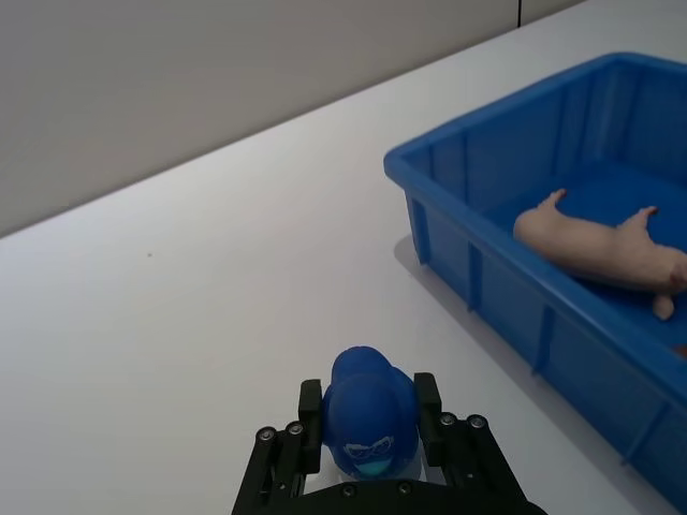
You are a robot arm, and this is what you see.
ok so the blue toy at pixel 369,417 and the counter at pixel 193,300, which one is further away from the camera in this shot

The counter.

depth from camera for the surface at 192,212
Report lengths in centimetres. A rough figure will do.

The camera is 35 centimetres from the surface at 192,212.

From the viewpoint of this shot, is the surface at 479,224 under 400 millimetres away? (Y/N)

Y

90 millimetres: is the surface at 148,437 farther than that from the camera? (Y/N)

Y

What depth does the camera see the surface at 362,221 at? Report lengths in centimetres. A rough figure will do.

Its depth is about 30 centimetres.

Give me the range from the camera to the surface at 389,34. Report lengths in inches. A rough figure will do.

18 inches, roughly.

